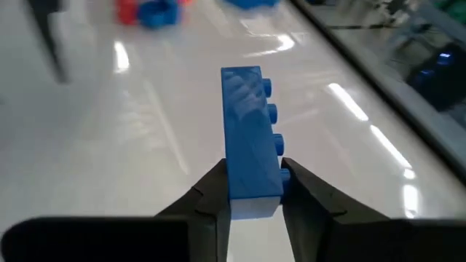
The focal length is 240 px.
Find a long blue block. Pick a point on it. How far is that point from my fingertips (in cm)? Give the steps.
Where the fingertips would meet: pixel (255, 170), depth ≈ 10.9 cm
Long blue block: pixel (250, 131), depth ≈ 9.3 cm
Ahead = object depth - fingertip depth = 9.3 - 10.9 = -1.6 cm
Right of the fingertips ≈ -0.4 cm
Down from the fingertips ≈ -1.8 cm
Total distance = sqrt(ahead^2 + right^2 + down^2) = sqrt((-1.6)^2 + (-0.4)^2 + (-1.8)^2) = 2.4 cm
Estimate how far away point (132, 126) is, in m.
0.250
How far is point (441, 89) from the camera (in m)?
2.323
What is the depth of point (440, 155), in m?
0.380
